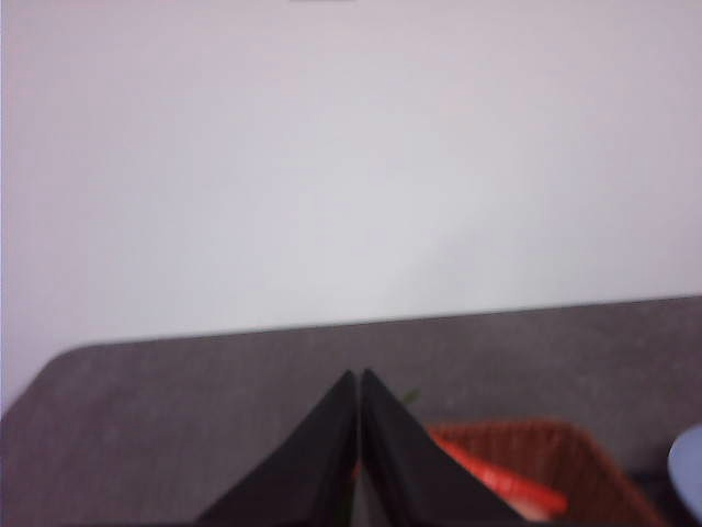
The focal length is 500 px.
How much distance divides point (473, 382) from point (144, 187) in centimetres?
49.9

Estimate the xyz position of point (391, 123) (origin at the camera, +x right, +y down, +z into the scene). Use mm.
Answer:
(43, -192, 680)

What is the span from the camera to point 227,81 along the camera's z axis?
0.628m

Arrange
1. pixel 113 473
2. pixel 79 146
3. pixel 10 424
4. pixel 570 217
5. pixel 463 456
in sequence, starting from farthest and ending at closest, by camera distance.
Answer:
pixel 570 217
pixel 79 146
pixel 10 424
pixel 113 473
pixel 463 456

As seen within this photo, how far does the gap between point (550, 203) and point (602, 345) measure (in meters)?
0.222

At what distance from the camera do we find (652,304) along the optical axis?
849mm

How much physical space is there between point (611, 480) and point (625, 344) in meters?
0.378

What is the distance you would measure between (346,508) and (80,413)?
598mm

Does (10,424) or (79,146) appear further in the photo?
(79,146)

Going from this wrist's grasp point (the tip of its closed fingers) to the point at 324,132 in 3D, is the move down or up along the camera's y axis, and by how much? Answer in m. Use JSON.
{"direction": "up", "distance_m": 0.207}

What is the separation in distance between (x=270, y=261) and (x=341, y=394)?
0.637m

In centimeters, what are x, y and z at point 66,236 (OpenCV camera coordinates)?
(-39.1, -3.7, 66.9)

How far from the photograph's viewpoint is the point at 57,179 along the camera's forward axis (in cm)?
64.1

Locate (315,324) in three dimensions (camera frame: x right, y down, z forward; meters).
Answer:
(-0.069, 0.095, 0.783)

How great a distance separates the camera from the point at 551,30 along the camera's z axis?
66.8 centimetres

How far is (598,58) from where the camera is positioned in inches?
27.28

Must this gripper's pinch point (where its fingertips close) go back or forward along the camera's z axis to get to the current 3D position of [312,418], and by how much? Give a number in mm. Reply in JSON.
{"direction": "back", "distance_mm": 28}

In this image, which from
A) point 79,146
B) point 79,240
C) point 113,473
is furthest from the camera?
point 79,240

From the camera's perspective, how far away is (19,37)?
1.886 feet

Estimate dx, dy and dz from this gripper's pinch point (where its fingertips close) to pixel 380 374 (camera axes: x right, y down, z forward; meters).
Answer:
(0.026, 0.116, 0.532)

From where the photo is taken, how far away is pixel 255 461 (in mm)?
512

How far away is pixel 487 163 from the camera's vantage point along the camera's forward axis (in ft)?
2.377

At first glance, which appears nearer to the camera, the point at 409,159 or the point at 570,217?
the point at 409,159

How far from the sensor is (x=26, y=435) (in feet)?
1.814

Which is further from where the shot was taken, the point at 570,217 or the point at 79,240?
the point at 570,217

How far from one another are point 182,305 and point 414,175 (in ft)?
1.272

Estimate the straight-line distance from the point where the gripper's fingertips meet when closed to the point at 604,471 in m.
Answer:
0.373
